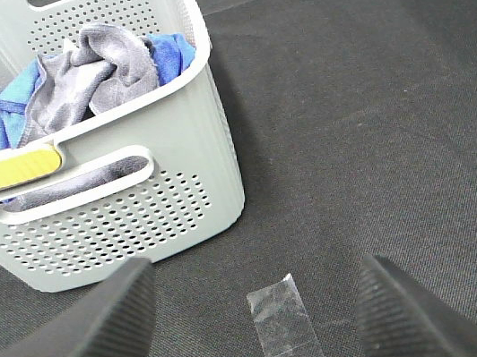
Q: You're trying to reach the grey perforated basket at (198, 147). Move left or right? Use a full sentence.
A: Measured against the claw, the grey perforated basket at (198, 147) lies left.
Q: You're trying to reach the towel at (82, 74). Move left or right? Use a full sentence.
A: Measured against the claw, the towel at (82, 74) lies left.
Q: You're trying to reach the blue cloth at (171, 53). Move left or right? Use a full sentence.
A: Measured against the claw, the blue cloth at (171, 53) lies left.
